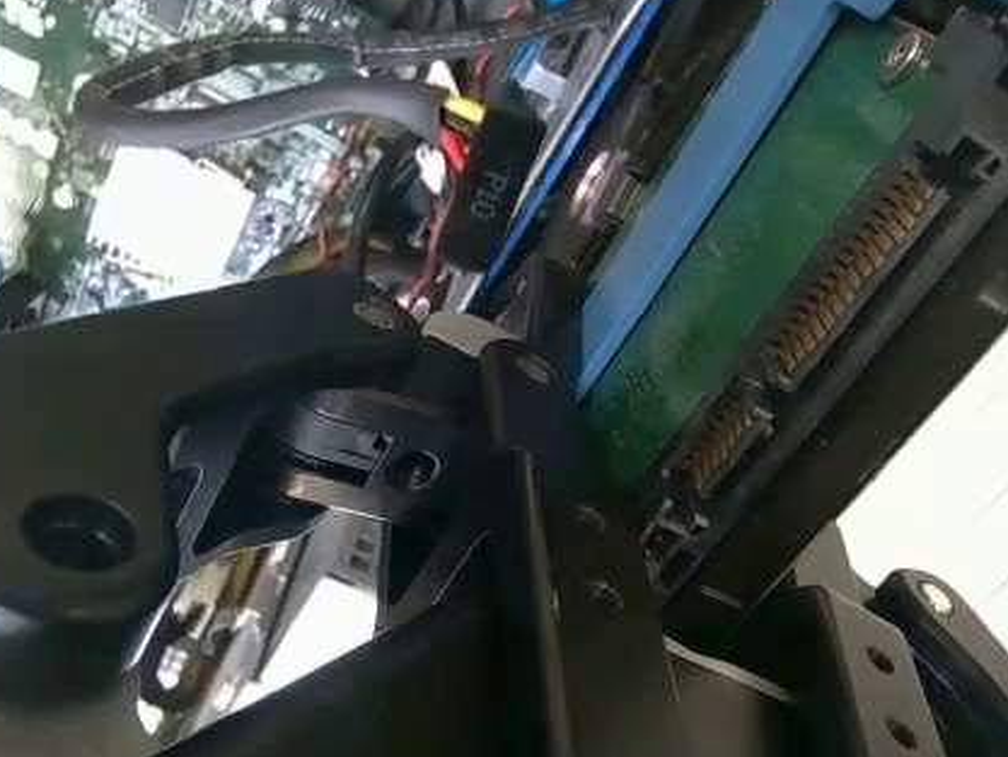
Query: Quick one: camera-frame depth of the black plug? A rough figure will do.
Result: 128 millimeters.
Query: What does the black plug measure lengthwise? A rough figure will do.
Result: 23 millimeters.
